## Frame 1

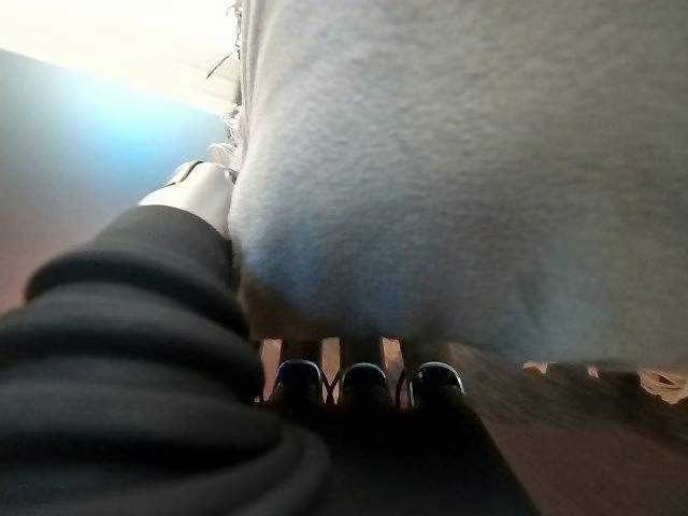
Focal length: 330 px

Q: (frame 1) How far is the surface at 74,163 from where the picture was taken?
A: 0.650 m
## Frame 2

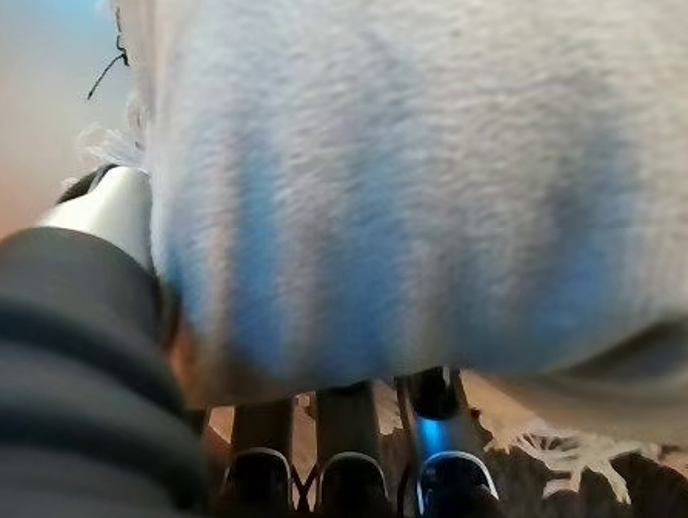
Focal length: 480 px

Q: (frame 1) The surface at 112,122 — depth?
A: 0.660 m
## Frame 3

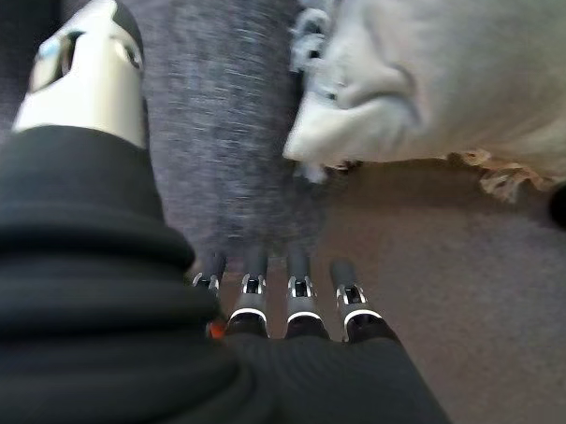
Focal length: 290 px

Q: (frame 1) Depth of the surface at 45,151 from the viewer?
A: 0.635 m
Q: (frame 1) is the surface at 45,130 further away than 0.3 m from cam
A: yes
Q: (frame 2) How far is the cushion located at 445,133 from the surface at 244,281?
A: 0.036 m
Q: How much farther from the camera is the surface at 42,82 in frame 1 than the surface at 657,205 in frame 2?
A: 0.569 m
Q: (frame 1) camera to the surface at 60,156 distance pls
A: 0.641 m
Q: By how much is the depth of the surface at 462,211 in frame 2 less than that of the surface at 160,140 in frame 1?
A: 0.620 m
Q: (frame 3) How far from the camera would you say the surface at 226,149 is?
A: 0.224 m
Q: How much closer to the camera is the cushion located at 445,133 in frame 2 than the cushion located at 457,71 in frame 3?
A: 0.117 m
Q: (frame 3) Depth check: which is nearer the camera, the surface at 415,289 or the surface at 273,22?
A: the surface at 273,22
